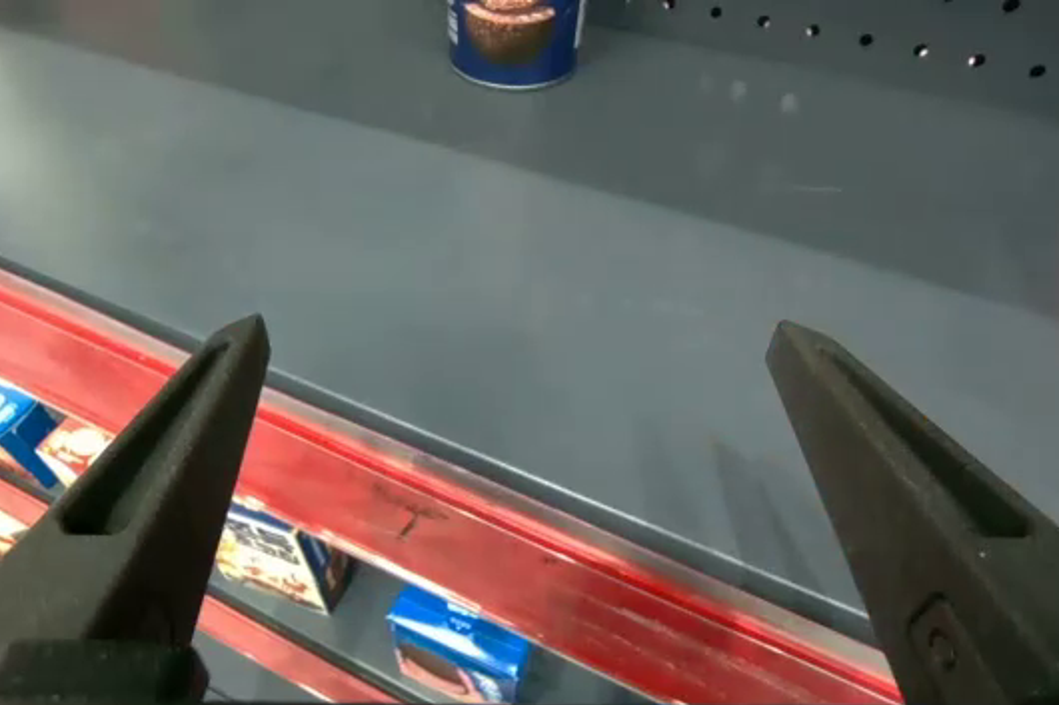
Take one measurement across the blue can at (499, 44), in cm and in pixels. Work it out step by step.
Actual size ~ 5.6 cm
Endpoints: (450, 44), (578, 44)
Size in the image = 578 - 450 = 128 px
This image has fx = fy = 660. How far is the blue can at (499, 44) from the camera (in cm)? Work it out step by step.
Distance from the camera = focal length * actual size / size in the image = 660 * 5.6 / 128 = 28.9 cm
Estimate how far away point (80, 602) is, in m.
0.07
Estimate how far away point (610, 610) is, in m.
0.17
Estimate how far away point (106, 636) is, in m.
0.07
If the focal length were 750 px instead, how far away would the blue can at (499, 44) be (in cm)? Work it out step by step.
Distance from the camera = focal length * actual size / size in the image = 750 * 5.6 / 128 = 32.8 cm
